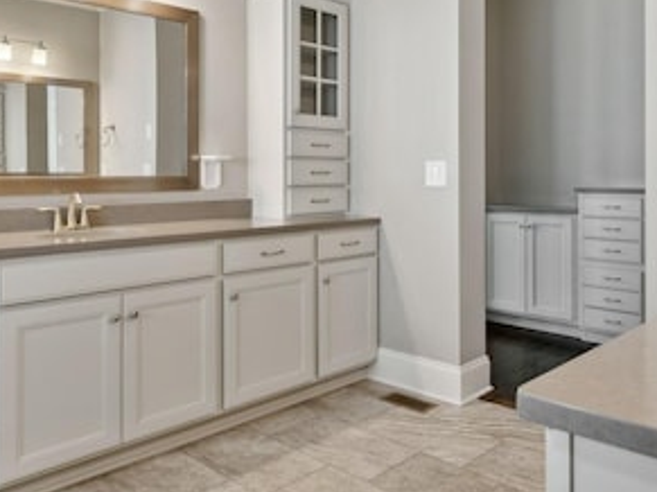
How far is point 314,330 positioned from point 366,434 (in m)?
0.57

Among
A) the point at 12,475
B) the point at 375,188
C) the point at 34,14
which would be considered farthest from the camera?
the point at 375,188

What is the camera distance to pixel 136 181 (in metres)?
2.99

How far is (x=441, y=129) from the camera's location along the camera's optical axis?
9.53ft

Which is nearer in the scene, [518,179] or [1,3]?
[1,3]

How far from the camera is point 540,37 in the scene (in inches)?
174

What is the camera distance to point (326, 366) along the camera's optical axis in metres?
3.09

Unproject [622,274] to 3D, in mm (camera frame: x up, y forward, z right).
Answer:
(-166, 3481, 1765)

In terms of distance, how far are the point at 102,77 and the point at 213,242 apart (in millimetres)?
941

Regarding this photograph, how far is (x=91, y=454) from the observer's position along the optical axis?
241 centimetres

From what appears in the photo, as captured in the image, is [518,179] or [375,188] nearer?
[375,188]

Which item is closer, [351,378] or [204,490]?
[204,490]

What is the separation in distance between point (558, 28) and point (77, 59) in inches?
129

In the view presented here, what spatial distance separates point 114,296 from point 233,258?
51 centimetres

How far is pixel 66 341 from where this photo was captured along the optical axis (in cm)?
232

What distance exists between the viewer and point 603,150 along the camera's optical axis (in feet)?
13.6

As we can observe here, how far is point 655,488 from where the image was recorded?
0.58 metres

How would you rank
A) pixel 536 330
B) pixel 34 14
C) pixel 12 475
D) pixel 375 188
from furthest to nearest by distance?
pixel 536 330 → pixel 375 188 → pixel 34 14 → pixel 12 475

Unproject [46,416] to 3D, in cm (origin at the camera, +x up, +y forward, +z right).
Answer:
(-55, 230, -91)

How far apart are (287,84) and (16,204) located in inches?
50.3

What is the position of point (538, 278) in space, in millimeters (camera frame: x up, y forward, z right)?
(-210, 3960, 1414)

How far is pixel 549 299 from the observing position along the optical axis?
3.90 metres

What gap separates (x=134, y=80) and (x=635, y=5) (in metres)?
3.23
